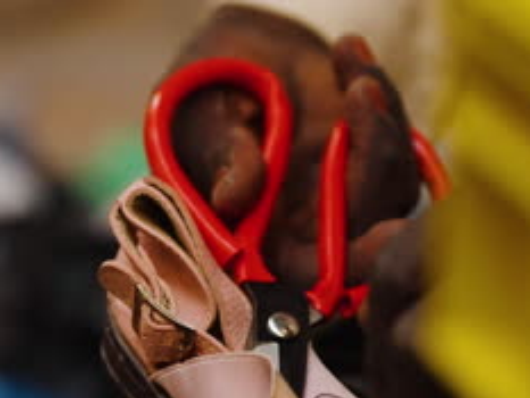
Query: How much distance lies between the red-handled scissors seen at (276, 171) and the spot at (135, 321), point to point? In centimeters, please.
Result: approximately 7.6 centimeters
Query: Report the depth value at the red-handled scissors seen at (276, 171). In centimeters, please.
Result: approximately 60.8 centimeters
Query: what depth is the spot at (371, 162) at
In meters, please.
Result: approximately 0.609 meters
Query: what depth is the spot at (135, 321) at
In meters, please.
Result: approximately 0.561 meters
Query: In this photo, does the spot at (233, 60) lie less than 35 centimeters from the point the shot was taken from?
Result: no
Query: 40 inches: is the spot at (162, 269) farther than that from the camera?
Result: no
